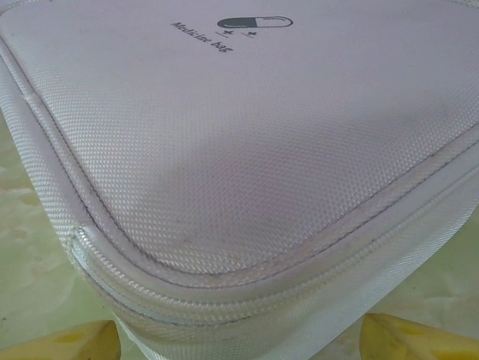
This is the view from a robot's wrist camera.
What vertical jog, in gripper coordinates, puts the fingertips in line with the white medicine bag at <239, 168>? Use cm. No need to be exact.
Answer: up by 4 cm
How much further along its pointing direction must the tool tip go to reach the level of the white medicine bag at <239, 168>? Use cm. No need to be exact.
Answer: approximately 3 cm
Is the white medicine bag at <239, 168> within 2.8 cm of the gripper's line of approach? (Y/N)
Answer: N
